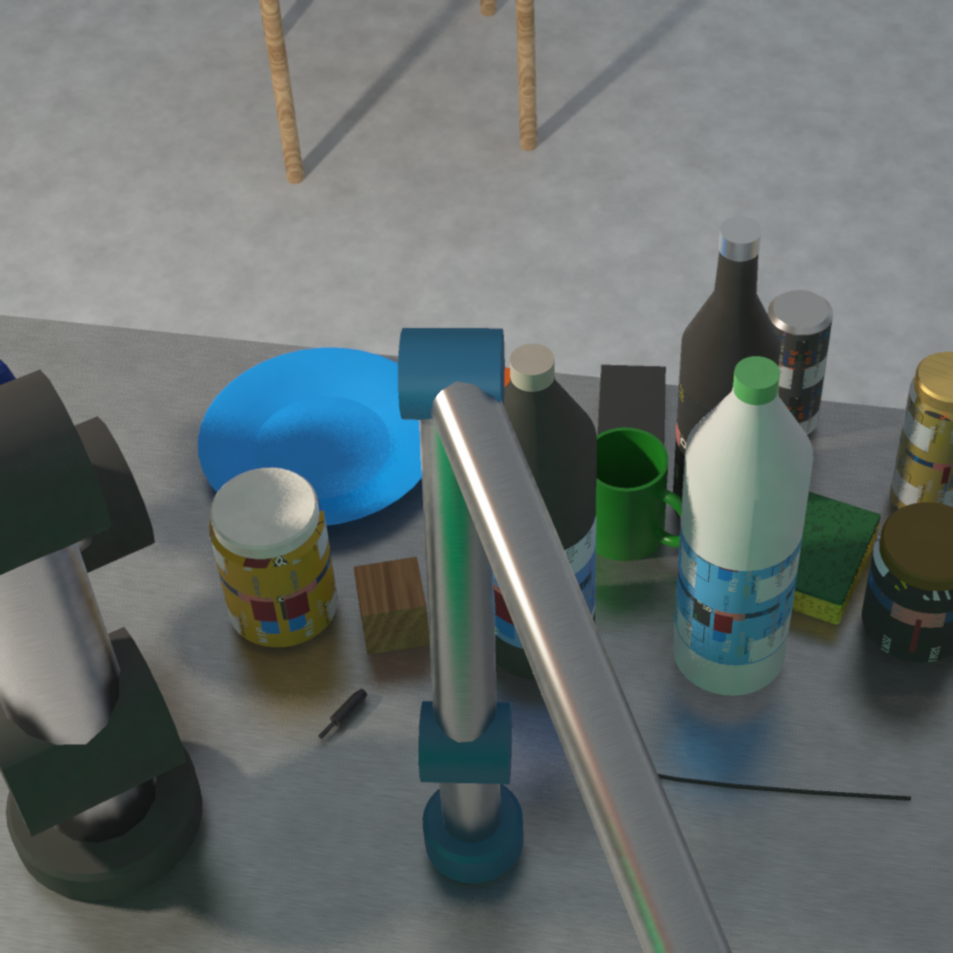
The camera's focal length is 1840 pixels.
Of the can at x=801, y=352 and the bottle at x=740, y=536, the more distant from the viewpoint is the can.
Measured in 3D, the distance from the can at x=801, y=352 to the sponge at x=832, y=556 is 17 centimeters.
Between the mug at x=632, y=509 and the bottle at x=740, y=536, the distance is 20 centimeters.
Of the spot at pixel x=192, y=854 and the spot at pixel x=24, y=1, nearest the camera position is the spot at pixel x=192, y=854.
